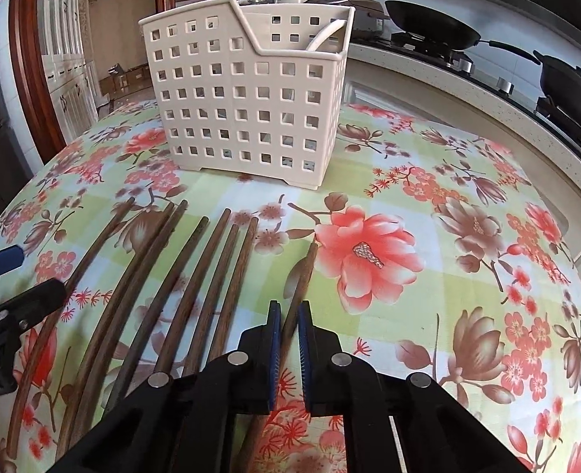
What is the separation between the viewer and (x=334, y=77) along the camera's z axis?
131 millimetres

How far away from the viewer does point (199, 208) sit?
18.7 cm

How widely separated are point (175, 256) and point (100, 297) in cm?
6.2

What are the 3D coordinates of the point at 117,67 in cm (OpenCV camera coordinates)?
(-357.1, -357.8, 346.3)

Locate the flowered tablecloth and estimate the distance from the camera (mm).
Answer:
(430, 305), 135 mm

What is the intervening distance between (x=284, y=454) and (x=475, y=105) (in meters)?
0.53

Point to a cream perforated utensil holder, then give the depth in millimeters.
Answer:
(245, 108), 161 millimeters

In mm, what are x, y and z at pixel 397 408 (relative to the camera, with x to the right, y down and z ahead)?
(34, 53, 61)

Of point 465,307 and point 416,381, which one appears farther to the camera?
point 465,307

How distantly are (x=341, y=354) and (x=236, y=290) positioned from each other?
0.08 metres

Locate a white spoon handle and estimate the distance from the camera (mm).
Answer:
[328,32], 149 mm

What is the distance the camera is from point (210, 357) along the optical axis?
11.2 centimetres

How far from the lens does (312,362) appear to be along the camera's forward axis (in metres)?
0.08

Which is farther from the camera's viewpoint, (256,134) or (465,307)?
(256,134)

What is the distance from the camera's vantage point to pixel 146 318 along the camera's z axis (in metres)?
0.12

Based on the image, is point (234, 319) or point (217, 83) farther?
point (217, 83)

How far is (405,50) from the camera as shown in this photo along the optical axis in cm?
54.4

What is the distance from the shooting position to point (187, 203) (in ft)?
0.61

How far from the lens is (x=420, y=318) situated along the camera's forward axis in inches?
5.11

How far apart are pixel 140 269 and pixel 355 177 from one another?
0.614 feet

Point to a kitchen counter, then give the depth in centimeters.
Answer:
[471, 96], 31.5 centimeters
